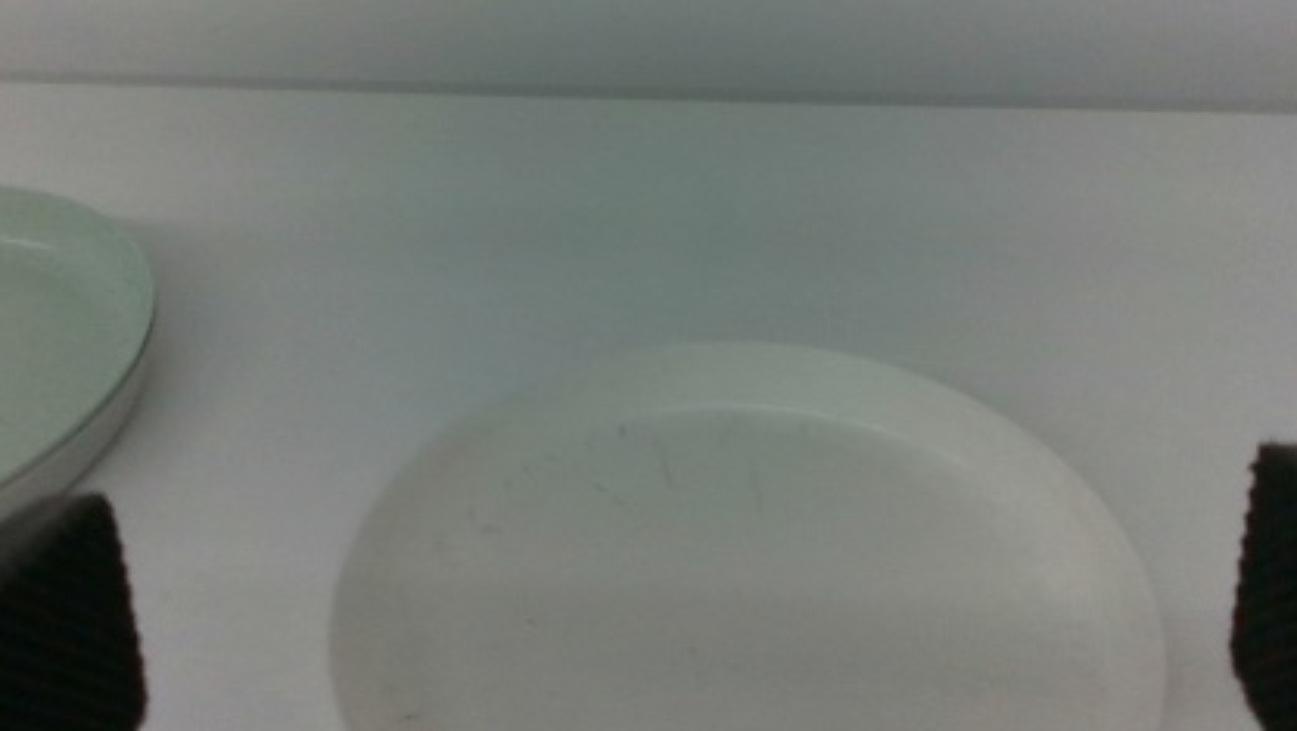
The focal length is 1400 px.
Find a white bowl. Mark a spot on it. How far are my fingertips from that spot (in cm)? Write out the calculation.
Where the fingertips would meet: pixel (716, 602), depth ≈ 11.9 cm
White bowl: pixel (751, 573), depth ≈ 35.0 cm
Forward = object depth - fingertip depth = 35.0 - 11.9 = 23.1 cm
Right of the fingertips ≈ 2.1 cm
Down from the fingertips ≈ 5.5 cm
Total distance = sqrt(forward^2 + right^2 + down^2) = sqrt(23.1^2 + 2.1^2 + 5.5^2) = 23.8 cm
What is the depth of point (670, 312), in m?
0.454
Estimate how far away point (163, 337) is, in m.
0.433
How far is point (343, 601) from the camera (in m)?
0.329
